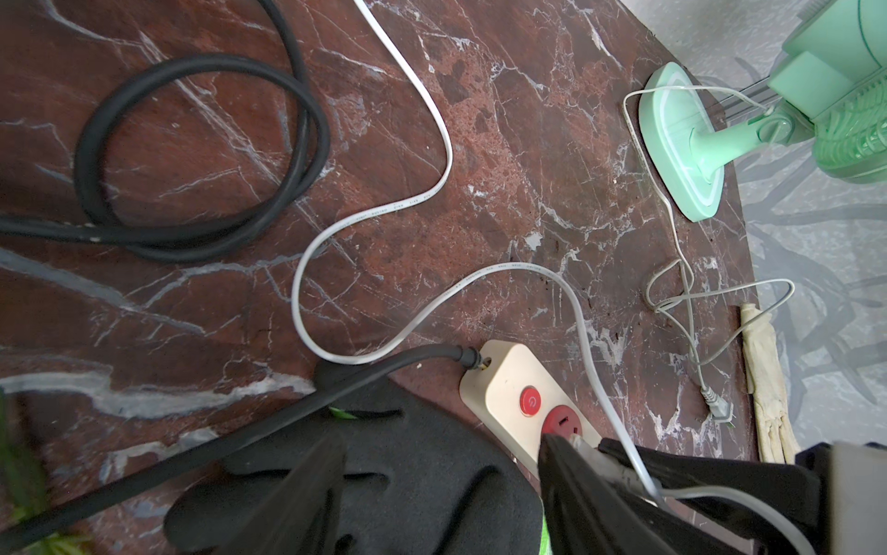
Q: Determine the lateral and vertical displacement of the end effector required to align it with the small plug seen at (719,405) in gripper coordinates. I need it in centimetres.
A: 32.8 centimeters to the right / 20.5 centimeters down.
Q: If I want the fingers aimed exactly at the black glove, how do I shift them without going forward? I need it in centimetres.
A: 0.1 centimeters to the left / 8.9 centimeters down.
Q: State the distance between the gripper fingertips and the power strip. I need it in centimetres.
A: 10.2 centimeters.
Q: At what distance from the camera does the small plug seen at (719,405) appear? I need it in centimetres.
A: 36.6 centimeters.
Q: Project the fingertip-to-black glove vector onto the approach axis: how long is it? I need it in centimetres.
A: 4.0 centimeters.
